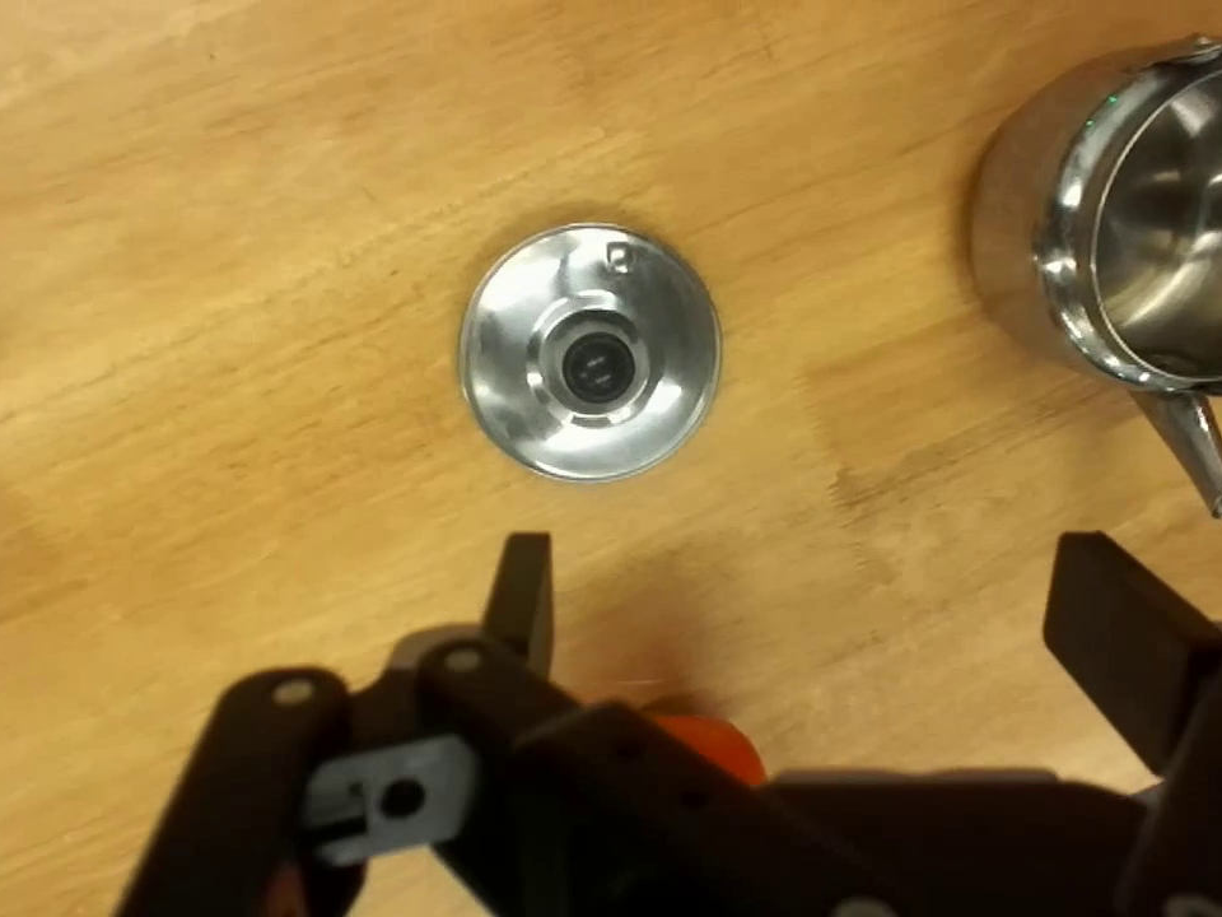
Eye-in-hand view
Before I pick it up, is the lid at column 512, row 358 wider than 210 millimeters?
no
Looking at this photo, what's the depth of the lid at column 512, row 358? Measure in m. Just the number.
0.330
